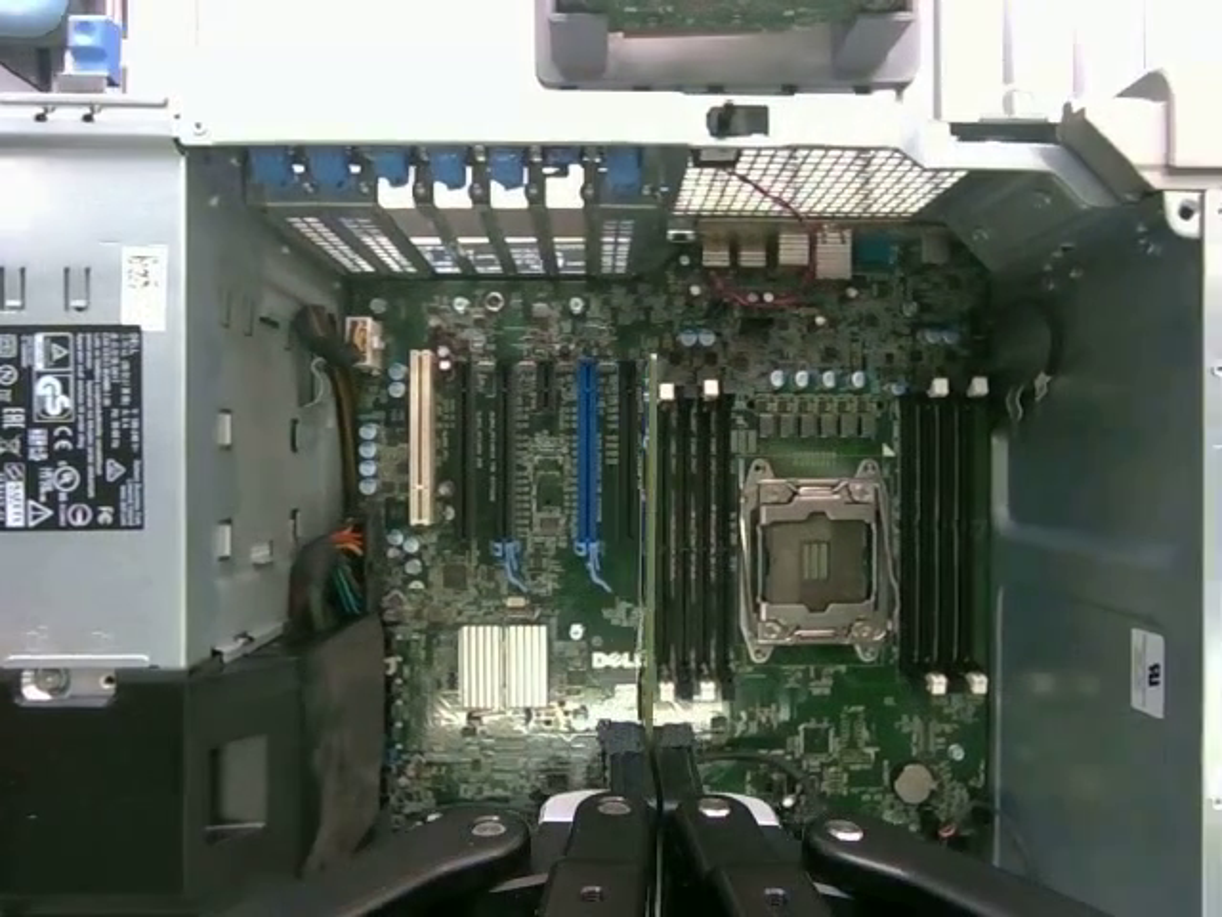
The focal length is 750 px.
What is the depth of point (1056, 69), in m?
0.41
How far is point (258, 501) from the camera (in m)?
0.29
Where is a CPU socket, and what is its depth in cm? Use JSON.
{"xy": [816, 581], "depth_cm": 38.1}
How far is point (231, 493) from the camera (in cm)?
26.6
